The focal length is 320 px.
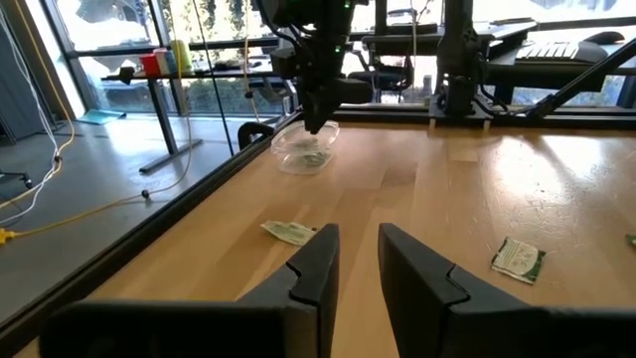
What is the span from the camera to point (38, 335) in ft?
0.881

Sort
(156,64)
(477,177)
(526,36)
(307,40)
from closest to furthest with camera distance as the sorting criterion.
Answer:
(307,40)
(477,177)
(526,36)
(156,64)

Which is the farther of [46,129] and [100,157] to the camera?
[46,129]

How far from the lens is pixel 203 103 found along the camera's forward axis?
3.462 metres

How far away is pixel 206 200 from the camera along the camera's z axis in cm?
46.8

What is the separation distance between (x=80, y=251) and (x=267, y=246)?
5.974 ft

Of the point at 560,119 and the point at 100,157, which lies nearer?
the point at 560,119

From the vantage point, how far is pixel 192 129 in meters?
3.411

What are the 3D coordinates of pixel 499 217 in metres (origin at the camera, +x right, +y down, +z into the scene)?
(0.213, 0.042, 0.380)

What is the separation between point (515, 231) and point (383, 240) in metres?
0.330

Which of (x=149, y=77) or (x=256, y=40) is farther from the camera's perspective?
(x=256, y=40)

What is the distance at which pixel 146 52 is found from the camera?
3469mm

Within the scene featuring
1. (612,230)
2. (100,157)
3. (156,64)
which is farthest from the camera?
(100,157)

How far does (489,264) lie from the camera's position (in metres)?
0.312

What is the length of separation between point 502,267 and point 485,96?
559 millimetres

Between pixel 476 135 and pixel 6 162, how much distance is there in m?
3.798

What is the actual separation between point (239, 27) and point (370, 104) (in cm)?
277.1

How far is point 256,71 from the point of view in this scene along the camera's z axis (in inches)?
84.78

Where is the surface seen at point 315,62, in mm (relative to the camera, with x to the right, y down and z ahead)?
(-7, -167, 445)

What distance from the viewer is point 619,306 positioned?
0.258 meters

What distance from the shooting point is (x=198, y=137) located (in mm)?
3204

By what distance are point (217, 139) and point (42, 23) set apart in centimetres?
237.8

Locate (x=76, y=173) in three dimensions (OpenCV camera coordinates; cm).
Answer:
(-201.2, -7.1, 261.4)
